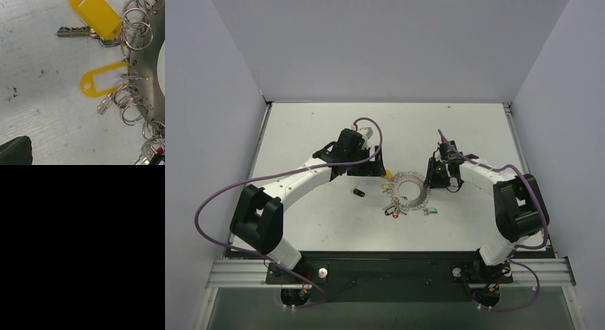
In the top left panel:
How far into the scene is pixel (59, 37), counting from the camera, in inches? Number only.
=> 9.5
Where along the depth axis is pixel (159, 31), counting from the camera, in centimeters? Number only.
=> 26.2
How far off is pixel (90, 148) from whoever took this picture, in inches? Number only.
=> 10.3
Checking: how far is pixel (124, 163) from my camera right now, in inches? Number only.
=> 10.8
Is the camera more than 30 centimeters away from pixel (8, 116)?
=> no
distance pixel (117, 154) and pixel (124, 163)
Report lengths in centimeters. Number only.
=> 1.3
